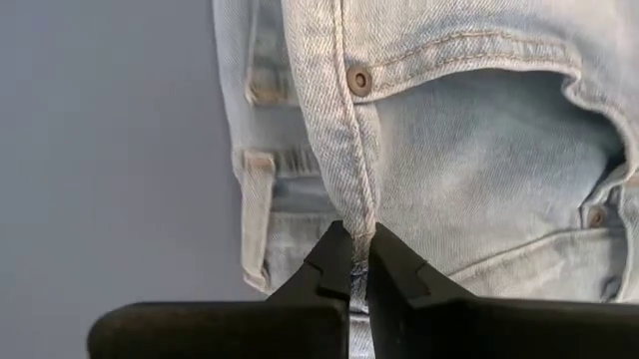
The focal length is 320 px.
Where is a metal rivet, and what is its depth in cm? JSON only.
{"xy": [357, 75], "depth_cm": 11.2}
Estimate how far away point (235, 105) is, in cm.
14.1
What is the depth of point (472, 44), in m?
0.122
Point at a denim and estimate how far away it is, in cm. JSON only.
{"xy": [477, 156], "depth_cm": 15.1}
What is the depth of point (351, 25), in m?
0.108
